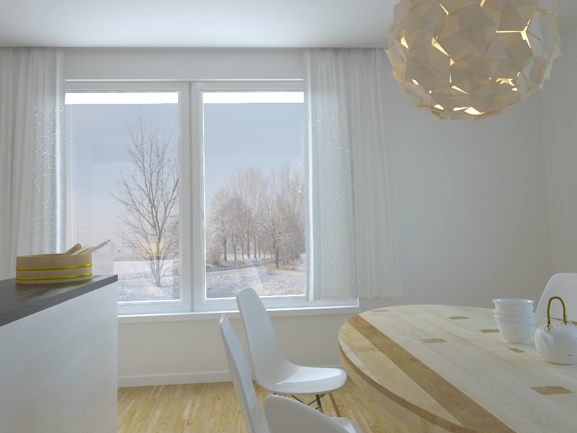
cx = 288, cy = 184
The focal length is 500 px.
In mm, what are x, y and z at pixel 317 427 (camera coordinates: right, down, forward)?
(45, 377, 777)

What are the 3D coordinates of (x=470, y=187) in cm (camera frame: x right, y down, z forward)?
(156, 2, 429)

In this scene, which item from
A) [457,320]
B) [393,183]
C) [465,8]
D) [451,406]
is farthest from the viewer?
[393,183]

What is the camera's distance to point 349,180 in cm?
410

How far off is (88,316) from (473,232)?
315 cm

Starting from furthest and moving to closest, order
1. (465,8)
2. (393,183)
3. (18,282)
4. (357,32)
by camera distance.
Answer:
1. (393,183)
2. (357,32)
3. (18,282)
4. (465,8)

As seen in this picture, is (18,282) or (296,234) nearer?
(18,282)

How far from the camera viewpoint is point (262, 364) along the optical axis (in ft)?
7.96

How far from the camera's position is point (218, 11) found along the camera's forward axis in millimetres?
3451

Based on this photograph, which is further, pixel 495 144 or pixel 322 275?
pixel 495 144

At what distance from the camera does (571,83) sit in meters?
3.99

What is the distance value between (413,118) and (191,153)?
193 centimetres

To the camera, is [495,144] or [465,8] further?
[495,144]

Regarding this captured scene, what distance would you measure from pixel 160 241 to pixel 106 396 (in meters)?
1.58

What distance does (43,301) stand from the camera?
1.89 metres

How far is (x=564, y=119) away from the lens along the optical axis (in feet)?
13.4

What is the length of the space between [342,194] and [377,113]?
2.50 feet

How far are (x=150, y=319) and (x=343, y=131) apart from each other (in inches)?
85.4

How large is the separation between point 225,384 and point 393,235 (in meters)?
1.79

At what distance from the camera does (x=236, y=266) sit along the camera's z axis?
163 inches

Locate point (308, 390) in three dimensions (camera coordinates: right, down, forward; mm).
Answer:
(90, 928, 2248)

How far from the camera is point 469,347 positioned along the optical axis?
1.88 meters

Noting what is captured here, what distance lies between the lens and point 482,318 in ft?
7.98
